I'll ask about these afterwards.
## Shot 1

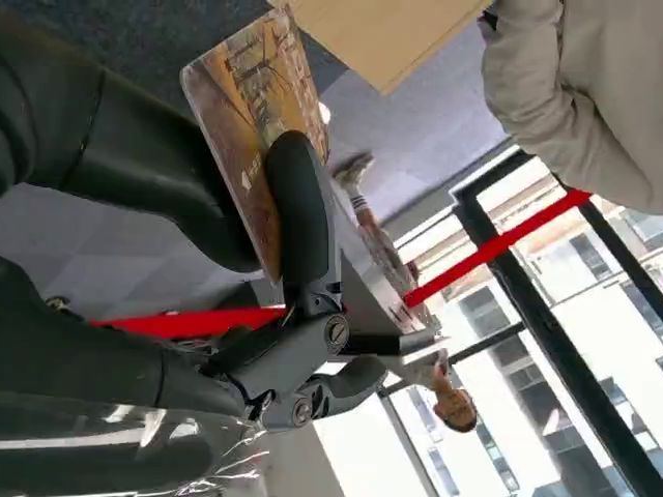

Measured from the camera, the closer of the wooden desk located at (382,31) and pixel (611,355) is the wooden desk located at (382,31).
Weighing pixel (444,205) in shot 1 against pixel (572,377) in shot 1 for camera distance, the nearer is pixel (572,377) in shot 1.
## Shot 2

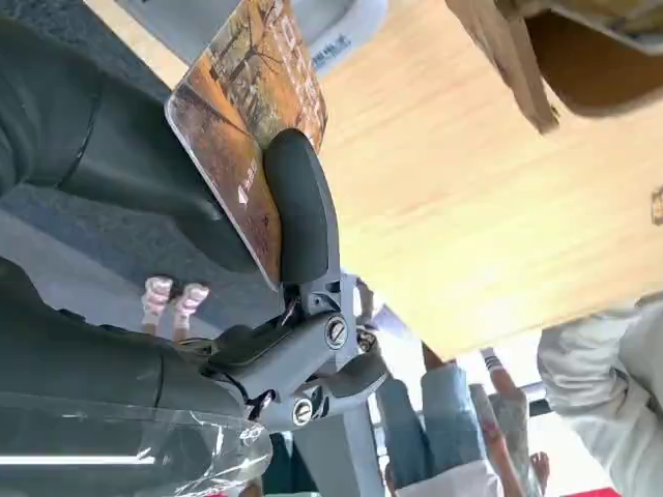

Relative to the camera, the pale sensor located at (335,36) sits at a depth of 0.2m.
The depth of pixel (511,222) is 0.4m.
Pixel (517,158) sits 0.3m from the camera.
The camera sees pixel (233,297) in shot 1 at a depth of 3.3m.
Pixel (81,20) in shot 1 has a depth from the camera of 1.0m.
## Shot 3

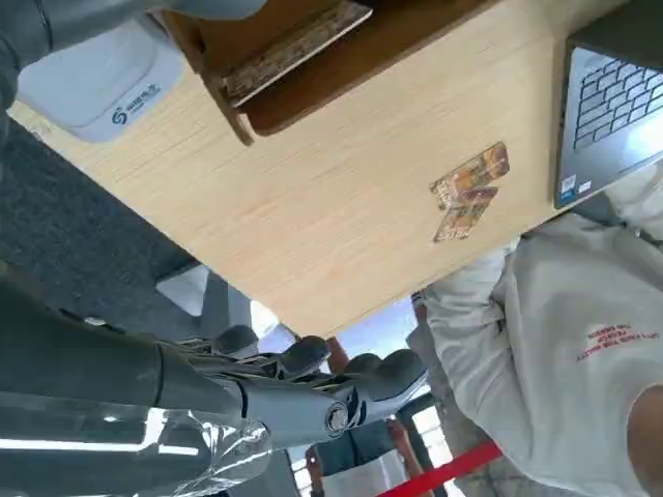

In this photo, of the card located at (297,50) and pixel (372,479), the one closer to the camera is the card located at (297,50).
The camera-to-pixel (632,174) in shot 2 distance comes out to 0.3m.
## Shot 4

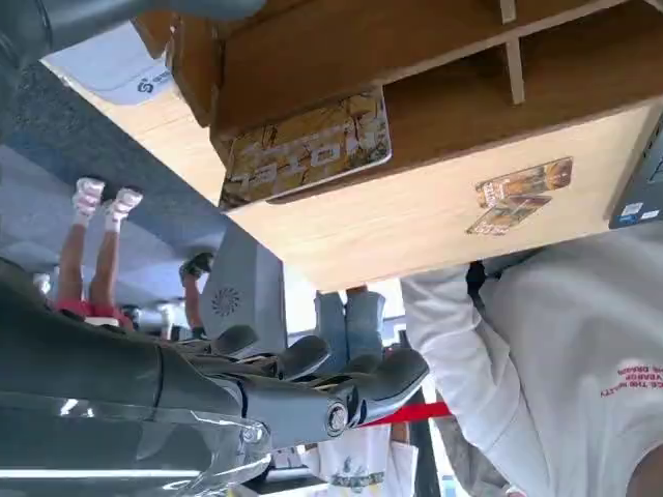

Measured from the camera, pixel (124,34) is 0.2m away.
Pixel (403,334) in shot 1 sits 1.1m from the camera.
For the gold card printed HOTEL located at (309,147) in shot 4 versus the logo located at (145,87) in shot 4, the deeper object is the logo.
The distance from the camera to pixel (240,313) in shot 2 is 1.8m.
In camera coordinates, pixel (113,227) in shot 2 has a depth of 1.3m.
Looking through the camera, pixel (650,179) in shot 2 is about 0.4m away.
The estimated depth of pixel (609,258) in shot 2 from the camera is 0.4m.
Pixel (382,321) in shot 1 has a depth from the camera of 1.1m.
